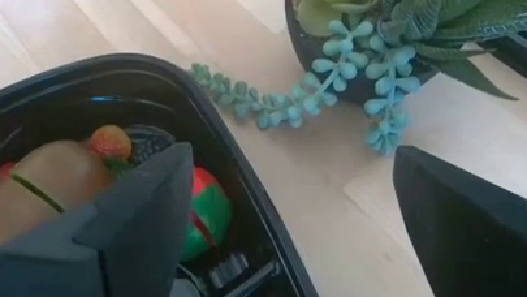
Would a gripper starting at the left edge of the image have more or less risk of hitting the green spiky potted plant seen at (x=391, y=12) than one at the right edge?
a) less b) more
a

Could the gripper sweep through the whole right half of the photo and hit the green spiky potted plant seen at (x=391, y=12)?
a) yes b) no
a

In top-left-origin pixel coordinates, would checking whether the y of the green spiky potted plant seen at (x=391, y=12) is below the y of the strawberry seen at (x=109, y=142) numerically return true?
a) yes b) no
a

